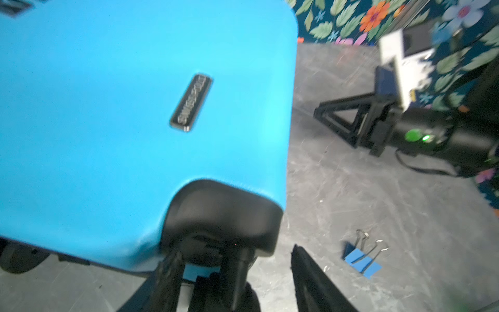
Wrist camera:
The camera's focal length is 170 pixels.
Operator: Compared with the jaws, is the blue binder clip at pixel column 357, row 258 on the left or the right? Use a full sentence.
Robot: To reach the blue binder clip at pixel column 357, row 258, the hand has to go right.
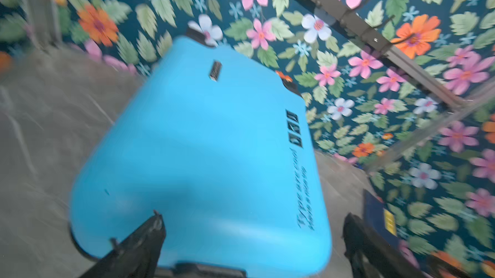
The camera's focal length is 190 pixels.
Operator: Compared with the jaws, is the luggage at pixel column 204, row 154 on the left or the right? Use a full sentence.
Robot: To reach the luggage at pixel column 204, row 154, the hand has to go left.
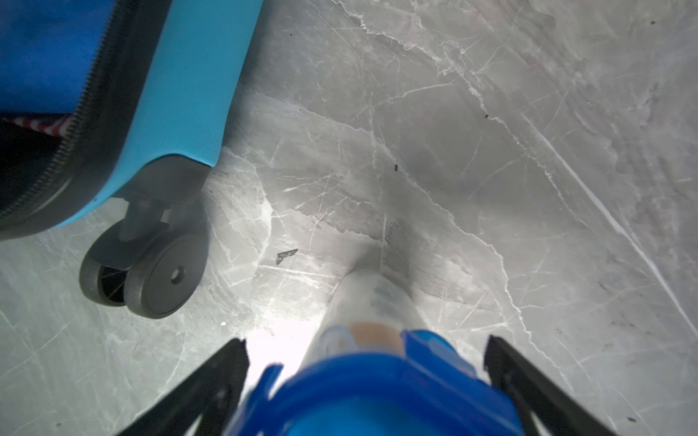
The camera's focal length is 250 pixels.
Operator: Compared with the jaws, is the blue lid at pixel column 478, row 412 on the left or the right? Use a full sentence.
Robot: To reach the blue lid at pixel column 478, row 412, the hand has to go right.
